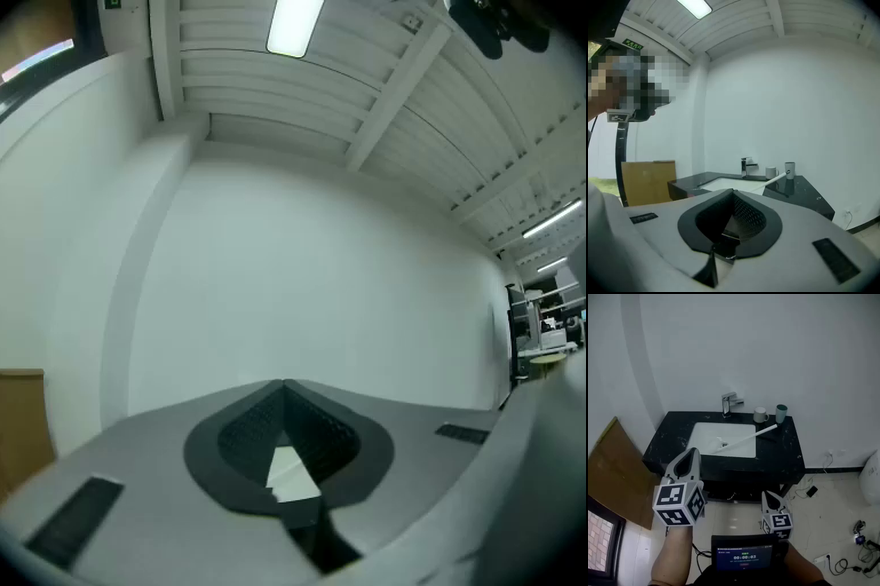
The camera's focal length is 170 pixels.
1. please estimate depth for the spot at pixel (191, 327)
30.5 in
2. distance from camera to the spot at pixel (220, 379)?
29.7 in
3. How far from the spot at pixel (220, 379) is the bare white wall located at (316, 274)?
30.9 in
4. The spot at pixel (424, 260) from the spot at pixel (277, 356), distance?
62.1 in
